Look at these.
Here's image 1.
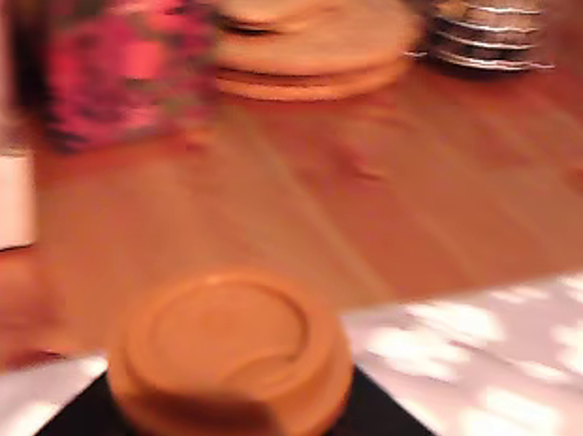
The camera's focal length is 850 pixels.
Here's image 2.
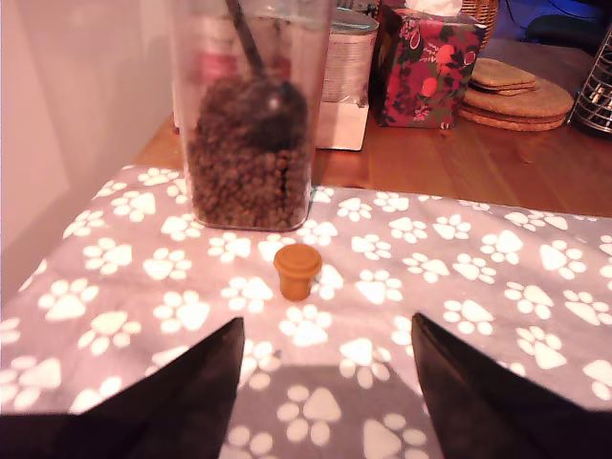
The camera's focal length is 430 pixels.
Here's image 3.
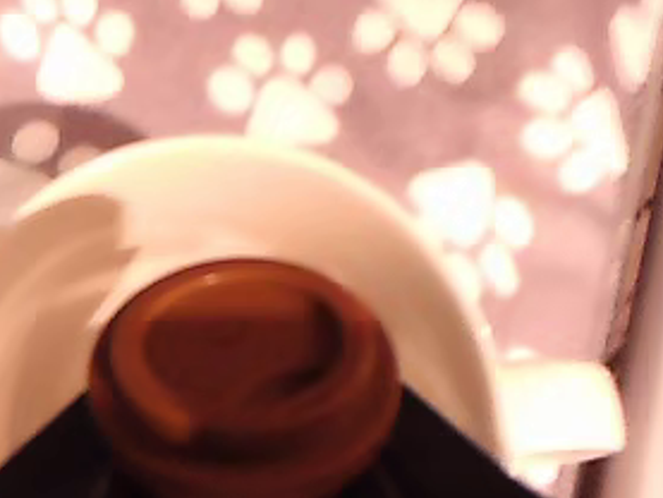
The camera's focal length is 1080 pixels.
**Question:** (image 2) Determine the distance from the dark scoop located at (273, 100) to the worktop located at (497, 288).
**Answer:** 8.1 inches

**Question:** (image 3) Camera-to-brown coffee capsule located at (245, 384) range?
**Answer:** 4.1 inches

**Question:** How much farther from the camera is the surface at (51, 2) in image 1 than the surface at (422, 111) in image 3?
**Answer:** 5.5 inches

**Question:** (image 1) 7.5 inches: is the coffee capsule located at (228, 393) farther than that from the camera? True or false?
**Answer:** false

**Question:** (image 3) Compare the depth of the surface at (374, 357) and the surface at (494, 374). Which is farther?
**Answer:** the surface at (494, 374)

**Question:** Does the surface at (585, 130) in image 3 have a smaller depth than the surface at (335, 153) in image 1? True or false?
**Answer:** true

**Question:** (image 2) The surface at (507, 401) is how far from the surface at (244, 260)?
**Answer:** 9.8 inches

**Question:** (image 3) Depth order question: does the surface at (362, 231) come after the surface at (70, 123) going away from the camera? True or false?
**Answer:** false

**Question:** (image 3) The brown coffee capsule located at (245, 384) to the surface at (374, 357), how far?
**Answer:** 0.5 inches

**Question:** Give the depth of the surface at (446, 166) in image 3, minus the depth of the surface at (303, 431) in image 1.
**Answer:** 5.9 inches

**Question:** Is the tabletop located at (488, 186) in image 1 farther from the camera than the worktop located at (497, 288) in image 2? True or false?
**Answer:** true

